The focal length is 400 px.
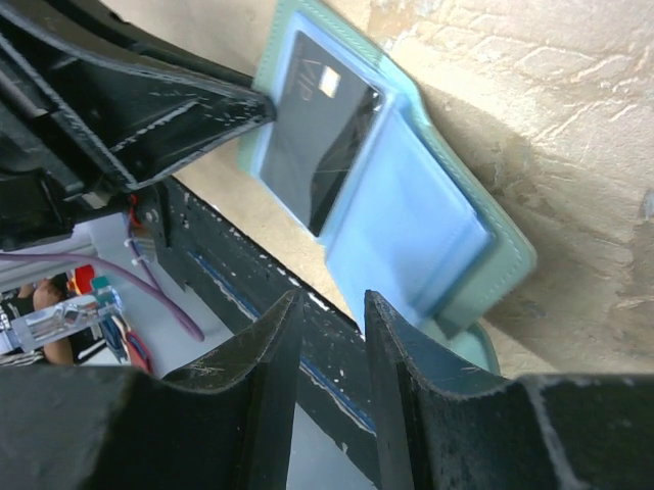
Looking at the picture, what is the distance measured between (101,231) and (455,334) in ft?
2.081

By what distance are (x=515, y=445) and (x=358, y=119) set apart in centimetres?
14.6

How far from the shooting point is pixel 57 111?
17.0cm

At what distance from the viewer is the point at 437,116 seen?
148mm

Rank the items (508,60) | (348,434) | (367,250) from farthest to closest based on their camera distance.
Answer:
(348,434) → (367,250) → (508,60)

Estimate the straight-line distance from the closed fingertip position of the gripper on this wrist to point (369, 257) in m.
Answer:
0.037

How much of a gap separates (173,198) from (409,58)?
0.280 metres

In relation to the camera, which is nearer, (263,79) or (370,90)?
(370,90)

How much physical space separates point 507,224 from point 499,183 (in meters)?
0.018

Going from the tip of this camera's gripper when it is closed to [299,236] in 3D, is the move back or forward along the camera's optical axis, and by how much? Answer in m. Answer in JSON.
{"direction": "forward", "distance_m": 0.092}

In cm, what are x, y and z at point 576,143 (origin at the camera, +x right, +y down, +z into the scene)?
(7.2, -3.2, 11.8)

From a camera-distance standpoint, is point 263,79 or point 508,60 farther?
point 263,79

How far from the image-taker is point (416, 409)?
60mm

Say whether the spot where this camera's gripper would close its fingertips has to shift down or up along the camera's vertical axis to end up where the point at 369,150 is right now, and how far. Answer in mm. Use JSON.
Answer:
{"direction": "up", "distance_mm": 58}

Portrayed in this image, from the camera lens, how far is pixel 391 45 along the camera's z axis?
0.496 ft

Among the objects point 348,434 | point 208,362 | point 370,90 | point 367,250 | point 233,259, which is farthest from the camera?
point 233,259

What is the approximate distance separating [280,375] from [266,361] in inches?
0.54

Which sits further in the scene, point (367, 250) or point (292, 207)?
point (292, 207)

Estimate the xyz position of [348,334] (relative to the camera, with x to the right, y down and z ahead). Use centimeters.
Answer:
(0.8, 4.9, 23.6)

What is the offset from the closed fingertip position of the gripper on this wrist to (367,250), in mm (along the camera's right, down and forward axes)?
(16, -18, 30)

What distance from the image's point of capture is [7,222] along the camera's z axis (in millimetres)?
337

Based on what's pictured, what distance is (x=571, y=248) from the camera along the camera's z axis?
0.130m

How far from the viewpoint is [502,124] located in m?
0.132

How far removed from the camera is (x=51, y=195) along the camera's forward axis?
0.363 meters

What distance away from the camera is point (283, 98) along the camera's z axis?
192mm

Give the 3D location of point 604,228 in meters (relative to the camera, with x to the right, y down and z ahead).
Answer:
(0.082, -0.007, 0.121)

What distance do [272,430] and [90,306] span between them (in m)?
0.727
